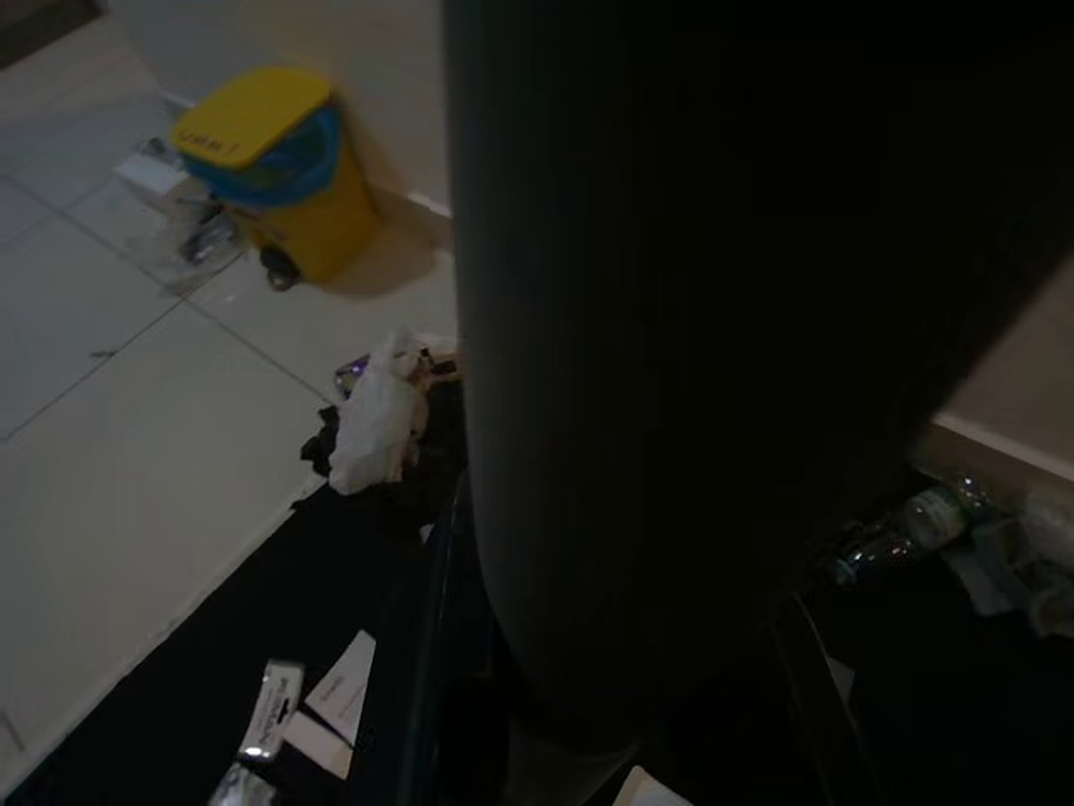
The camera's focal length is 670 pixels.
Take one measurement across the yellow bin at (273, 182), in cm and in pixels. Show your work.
True size ≈ 18.1 cm
Endpoints: (233, 213), (345, 129)
Size in the image = √((345 - 233)² + (213 - 129)²) = 140 px
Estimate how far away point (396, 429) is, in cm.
64.2
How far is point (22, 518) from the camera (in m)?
0.775
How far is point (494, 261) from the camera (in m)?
0.047
